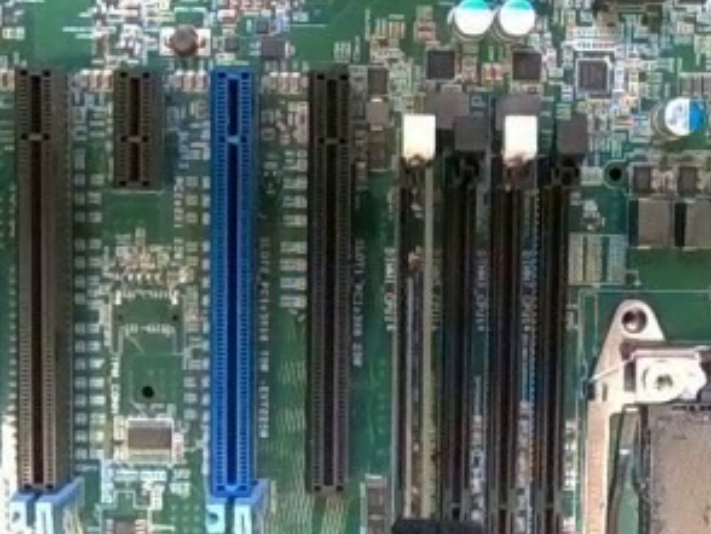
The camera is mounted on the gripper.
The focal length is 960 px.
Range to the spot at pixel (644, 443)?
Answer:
Estimated at 8.3 in.
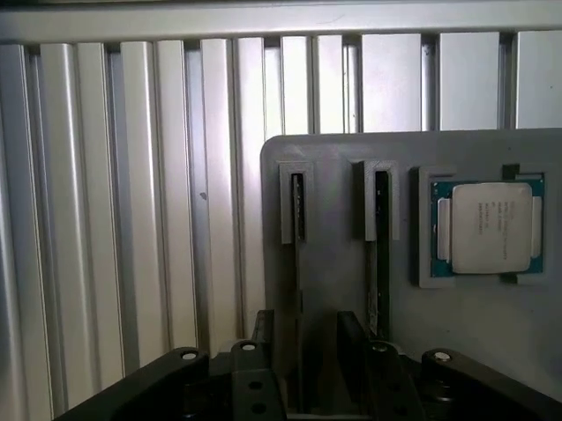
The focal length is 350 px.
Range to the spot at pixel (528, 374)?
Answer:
Estimated at 7.0 in.
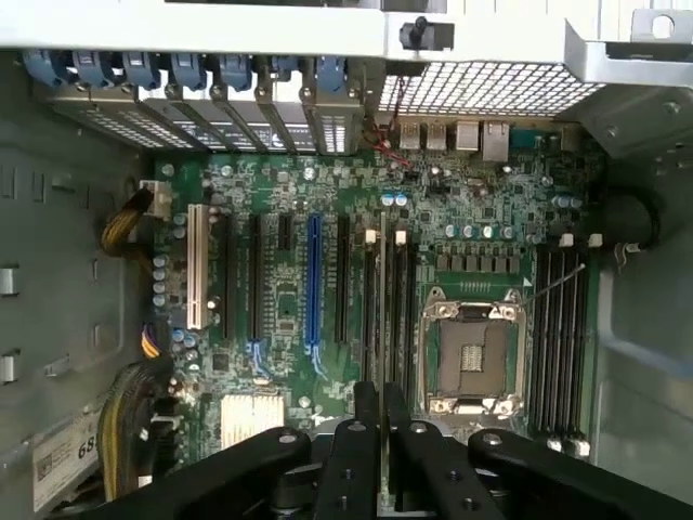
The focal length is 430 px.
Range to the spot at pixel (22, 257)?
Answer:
Estimated at 7.6 in.
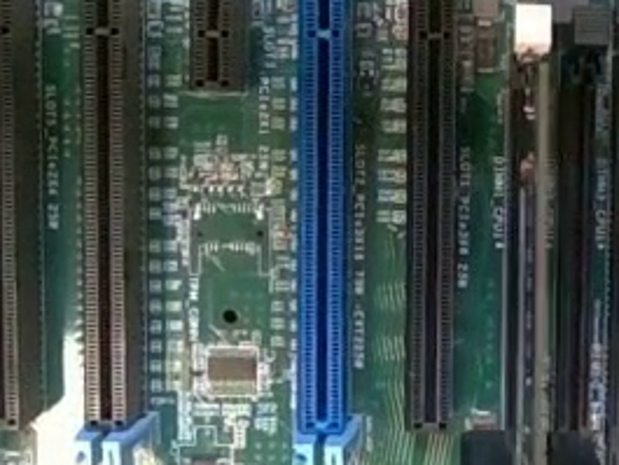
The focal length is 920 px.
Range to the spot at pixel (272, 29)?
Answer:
Estimated at 7.2 in.
